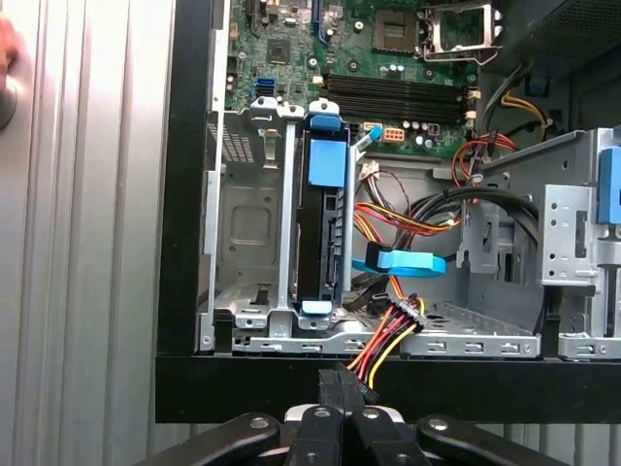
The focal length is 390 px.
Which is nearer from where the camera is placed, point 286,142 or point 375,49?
point 286,142

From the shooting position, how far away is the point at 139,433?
14.31 inches

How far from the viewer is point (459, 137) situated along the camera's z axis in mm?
378

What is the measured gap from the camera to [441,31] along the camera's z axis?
1.224ft

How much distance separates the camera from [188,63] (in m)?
0.198

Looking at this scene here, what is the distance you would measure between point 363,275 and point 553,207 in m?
0.140

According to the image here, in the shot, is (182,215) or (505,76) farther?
(505,76)

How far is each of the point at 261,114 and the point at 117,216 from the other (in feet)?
0.704

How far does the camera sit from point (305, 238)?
0.223 meters

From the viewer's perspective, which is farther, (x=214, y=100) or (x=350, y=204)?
(x=350, y=204)

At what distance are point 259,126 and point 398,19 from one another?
8.84 inches

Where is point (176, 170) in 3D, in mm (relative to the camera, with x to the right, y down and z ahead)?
(-69, -35, 197)

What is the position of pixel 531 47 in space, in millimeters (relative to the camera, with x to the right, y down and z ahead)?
(198, -171, 340)

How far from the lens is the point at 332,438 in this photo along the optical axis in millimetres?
93

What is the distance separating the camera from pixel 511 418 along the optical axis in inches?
8.42

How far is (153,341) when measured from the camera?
36.6cm

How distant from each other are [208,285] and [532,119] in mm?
373

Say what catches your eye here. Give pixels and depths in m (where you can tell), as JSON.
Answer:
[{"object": "open computer case", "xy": [183, 193], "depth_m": 0.197}, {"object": "loose cables", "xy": [388, 340]}, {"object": "disk", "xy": [320, 228], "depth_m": 0.225}]
